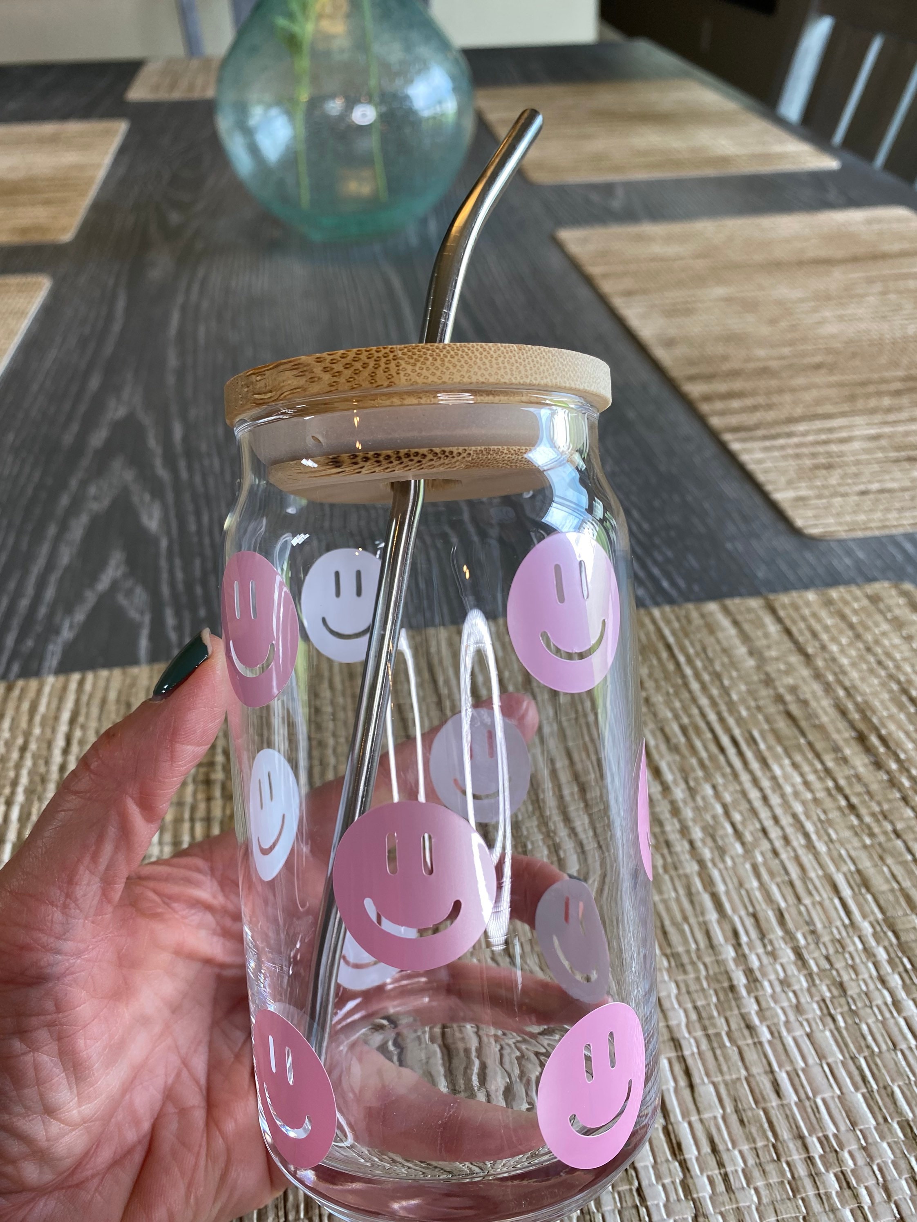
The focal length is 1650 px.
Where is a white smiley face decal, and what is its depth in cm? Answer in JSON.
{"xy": [271, 812], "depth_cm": 32.3}
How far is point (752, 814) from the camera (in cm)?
40.5
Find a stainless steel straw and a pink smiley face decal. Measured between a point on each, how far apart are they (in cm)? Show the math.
Stainless steel straw: at (401, 557), depth ≈ 31.6 cm
Pink smiley face decal: at (413, 884), depth ≈ 29.6 cm
Difference in the image plane ≈ 5.9 cm
Depth difference = 31.6 - 29.6 = 2.0 cm
Straight-line distance = √(difference in the image plane² + depth difference²) = √(5.9² + 2.0²) = 6.2 cm
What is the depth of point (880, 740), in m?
0.425
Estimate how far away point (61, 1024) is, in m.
0.343
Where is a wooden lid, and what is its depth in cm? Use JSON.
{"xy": [419, 373], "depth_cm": 28.2}
